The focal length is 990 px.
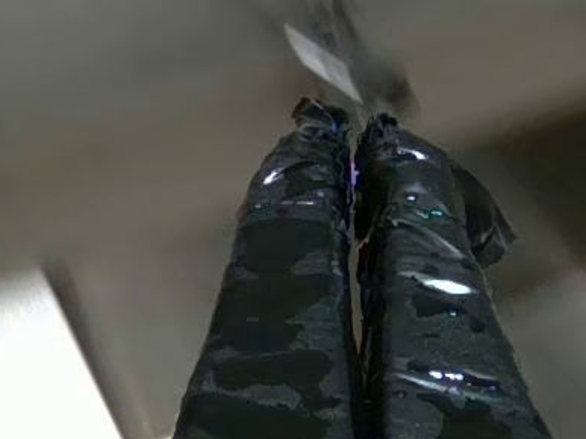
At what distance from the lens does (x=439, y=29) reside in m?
0.84

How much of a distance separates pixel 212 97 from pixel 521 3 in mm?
292

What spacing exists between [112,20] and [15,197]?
0.15m

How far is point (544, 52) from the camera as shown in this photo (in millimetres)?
800

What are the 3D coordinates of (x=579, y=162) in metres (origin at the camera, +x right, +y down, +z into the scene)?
(0.234, -0.046, 0.828)

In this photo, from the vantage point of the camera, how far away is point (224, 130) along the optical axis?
754 millimetres

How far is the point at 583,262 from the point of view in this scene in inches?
35.10

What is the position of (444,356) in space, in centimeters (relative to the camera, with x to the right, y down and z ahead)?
(1.4, 1.3, 9.6)

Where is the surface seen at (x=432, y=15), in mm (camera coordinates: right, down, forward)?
(114, -170, 835)

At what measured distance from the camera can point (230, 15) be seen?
0.77 meters

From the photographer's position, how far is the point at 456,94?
0.77m

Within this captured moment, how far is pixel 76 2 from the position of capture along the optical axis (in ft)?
2.32

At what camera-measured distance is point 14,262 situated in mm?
639

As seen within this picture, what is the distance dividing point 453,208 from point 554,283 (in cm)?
79.9

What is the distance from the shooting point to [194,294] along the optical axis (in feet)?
2.35
